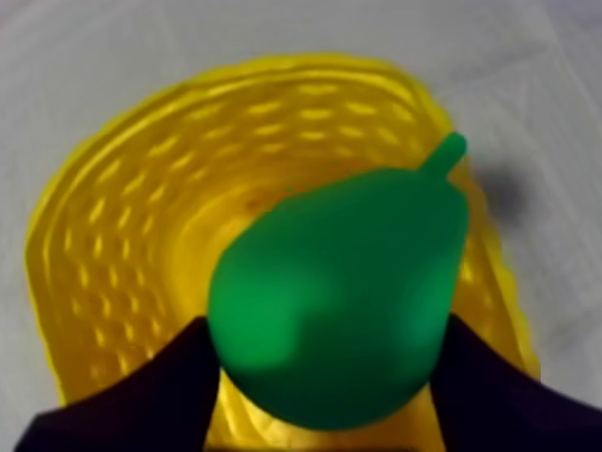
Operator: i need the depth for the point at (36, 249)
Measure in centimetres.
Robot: 16.6cm
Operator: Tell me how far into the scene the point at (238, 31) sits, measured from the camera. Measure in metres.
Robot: 0.291m
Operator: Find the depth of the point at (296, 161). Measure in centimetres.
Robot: 25.1cm
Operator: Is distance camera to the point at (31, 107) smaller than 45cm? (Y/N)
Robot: Y
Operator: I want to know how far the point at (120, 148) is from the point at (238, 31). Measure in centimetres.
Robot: 15.0cm
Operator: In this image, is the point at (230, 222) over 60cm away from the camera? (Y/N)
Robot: N
